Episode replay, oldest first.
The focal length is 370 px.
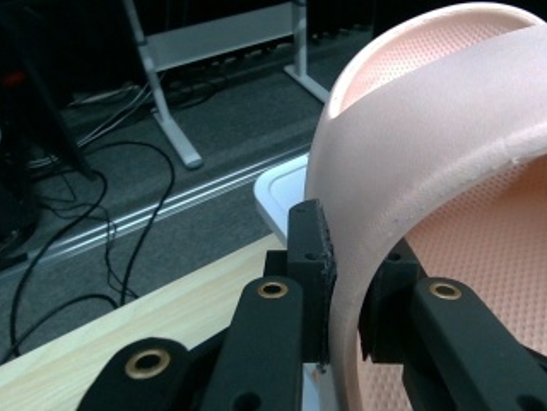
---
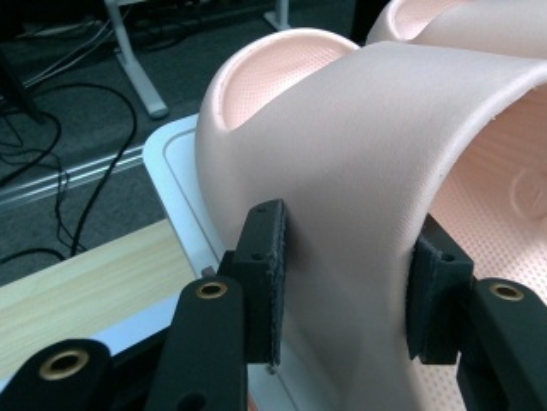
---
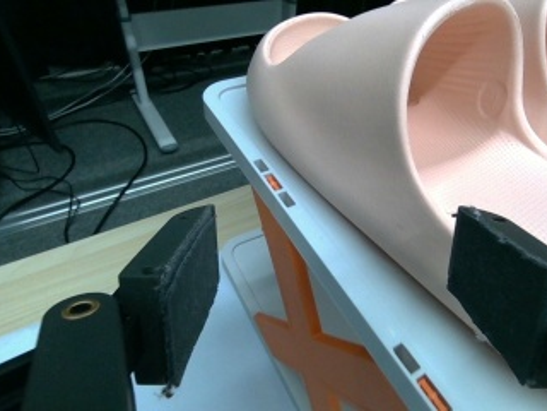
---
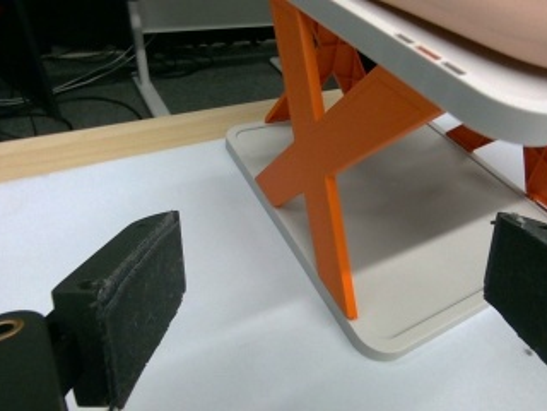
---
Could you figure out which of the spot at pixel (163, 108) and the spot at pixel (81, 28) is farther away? the spot at pixel (81, 28)
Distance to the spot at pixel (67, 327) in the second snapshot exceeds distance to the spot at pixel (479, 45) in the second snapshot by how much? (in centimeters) about 18.4 cm
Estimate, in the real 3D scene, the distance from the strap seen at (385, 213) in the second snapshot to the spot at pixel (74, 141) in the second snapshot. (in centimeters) about 149.6 cm
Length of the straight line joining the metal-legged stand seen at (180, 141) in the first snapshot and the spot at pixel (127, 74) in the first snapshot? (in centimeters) about 66.5 cm
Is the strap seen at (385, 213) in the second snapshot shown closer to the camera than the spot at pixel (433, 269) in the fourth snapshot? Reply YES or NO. YES
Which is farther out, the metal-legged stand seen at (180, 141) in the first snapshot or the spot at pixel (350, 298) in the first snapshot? the metal-legged stand seen at (180, 141) in the first snapshot
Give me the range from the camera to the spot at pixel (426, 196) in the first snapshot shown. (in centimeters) about 6.6 cm
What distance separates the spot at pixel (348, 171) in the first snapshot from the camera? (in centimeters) about 8.8 cm
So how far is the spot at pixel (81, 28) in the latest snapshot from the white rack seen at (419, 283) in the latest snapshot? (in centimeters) about 216.1 cm
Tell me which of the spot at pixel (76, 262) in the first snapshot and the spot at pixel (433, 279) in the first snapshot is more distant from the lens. the spot at pixel (76, 262) in the first snapshot
